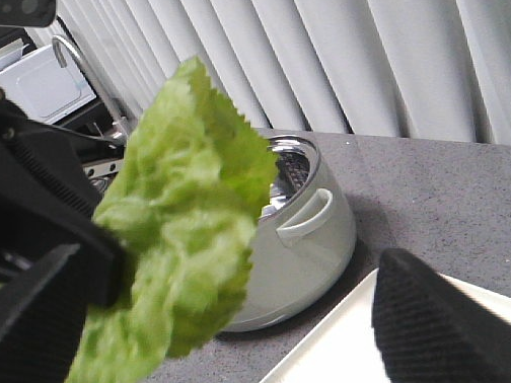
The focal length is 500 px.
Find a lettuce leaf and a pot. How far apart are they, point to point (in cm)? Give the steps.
Lettuce leaf: pixel (186, 199), depth: about 14.9 cm
Pot: pixel (305, 241), depth: about 52.3 cm
Offset across the image: about 11.6 cm
Depth offset = 52.3 - 14.9 = 37.4 cm
Total distance = sqrt(offset across the image^2 + depth offset^2) = sqrt(11.6^2 + 37.4^2) = 39.2 cm
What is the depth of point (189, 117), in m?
0.144
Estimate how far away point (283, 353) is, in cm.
52.8
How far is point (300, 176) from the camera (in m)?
0.660
